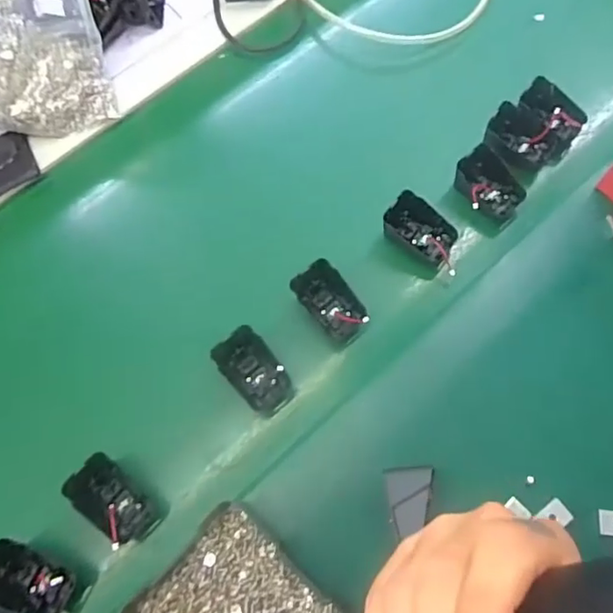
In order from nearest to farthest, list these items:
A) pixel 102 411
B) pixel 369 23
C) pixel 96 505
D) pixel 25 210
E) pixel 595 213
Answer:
pixel 96 505
pixel 595 213
pixel 25 210
pixel 369 23
pixel 102 411

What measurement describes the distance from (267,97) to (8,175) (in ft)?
0.991

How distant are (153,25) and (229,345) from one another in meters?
0.412

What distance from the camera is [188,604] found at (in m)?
0.418

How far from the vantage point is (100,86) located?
62.0 centimetres

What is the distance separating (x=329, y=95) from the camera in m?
0.695

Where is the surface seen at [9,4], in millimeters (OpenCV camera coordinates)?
(-314, -320, 602)

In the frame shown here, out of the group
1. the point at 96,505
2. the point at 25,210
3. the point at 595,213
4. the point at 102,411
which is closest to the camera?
the point at 96,505

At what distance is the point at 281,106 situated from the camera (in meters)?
0.691

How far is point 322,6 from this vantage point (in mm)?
657

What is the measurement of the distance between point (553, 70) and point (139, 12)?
19.03 inches

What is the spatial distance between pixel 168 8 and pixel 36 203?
0.921 feet

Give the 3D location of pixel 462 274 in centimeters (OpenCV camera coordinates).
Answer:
(15.0, -3.0, 52.8)

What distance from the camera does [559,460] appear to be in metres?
0.459

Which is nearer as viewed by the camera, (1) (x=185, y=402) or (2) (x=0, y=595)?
(2) (x=0, y=595)

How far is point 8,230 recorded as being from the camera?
631mm

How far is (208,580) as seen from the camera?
424mm

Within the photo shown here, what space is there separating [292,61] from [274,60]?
2.3 centimetres

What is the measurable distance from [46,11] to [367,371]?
52.9 cm

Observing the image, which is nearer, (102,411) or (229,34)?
(229,34)

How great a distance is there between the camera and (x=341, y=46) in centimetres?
67.2

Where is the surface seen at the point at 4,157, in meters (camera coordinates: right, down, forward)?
(-0.317, -0.157, 0.600)

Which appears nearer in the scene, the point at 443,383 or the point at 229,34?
the point at 443,383
